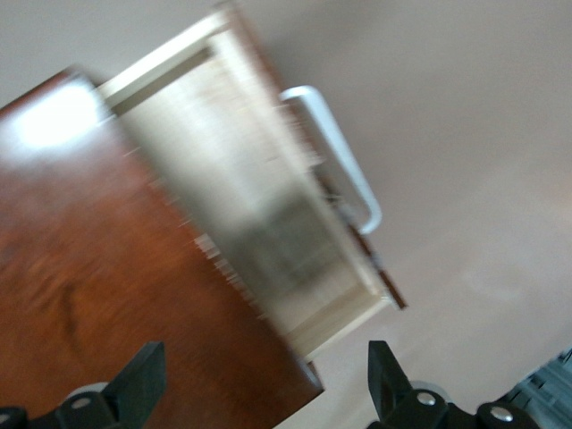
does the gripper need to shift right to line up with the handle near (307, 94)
yes
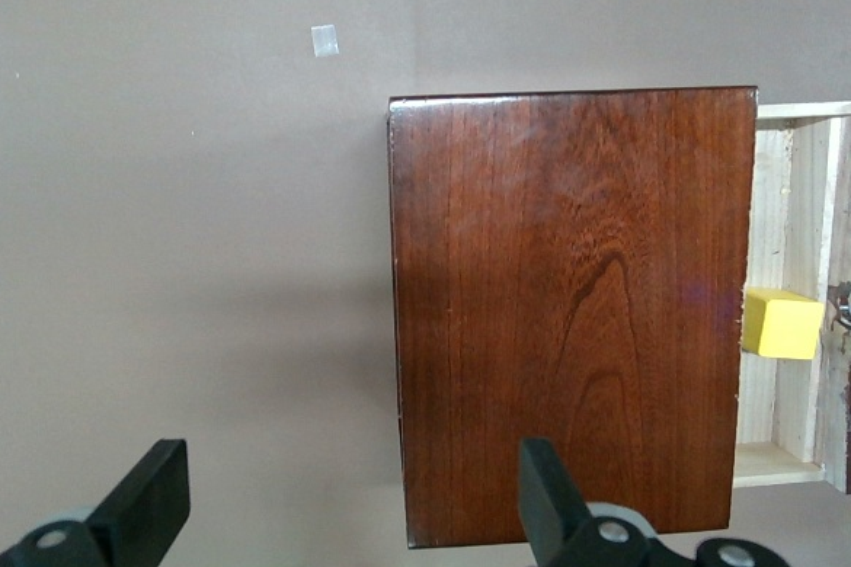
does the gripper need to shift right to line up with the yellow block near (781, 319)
yes
